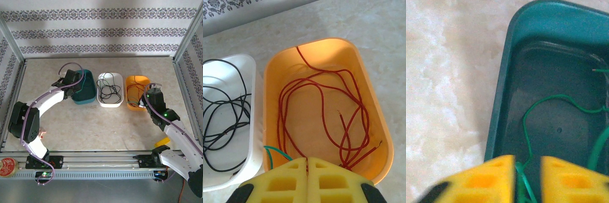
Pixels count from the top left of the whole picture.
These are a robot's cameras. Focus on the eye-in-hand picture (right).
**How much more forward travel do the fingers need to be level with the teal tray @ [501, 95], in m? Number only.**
0.057

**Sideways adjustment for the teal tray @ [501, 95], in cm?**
2.1 to the left

